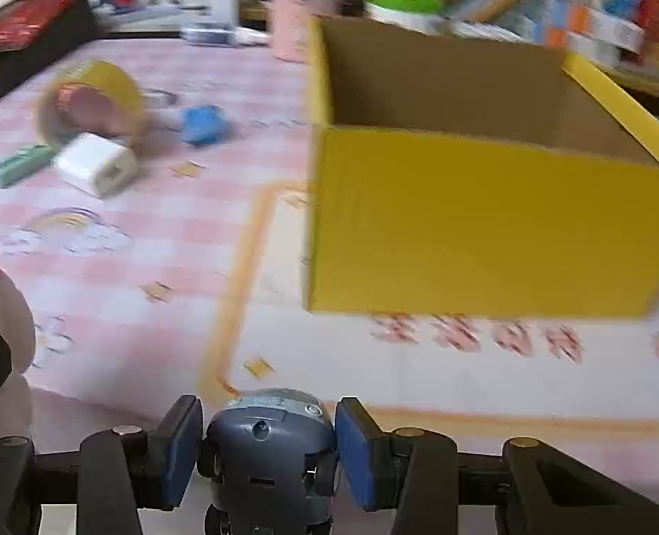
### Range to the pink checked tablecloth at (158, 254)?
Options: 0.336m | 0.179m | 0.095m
0.336m

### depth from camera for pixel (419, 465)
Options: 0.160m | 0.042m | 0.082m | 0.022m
0.082m

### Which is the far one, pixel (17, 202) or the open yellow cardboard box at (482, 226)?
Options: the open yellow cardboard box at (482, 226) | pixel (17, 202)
pixel (17, 202)

